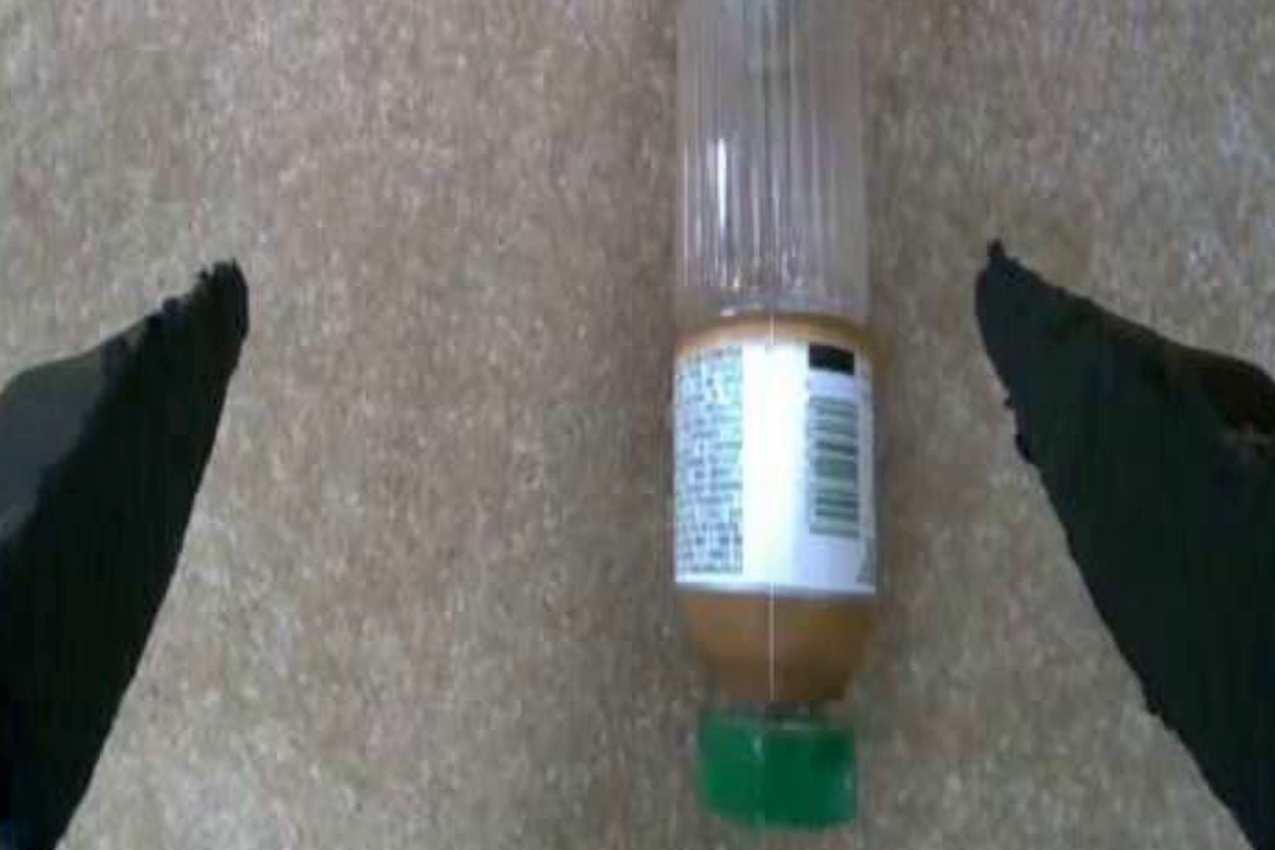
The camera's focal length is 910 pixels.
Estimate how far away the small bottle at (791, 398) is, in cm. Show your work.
Physical size ≈ 4.9 cm
Opposite edges: (675, 398), (871, 398)
Size in pixels = 871 − 675 = 196 px
Distance from the camera = focal length × physical size / size in pixels = 910 × 4.9 / 196 = 22.8 cm
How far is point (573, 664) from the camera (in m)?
0.262
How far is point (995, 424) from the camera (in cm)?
27.1
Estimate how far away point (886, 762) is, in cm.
25.5
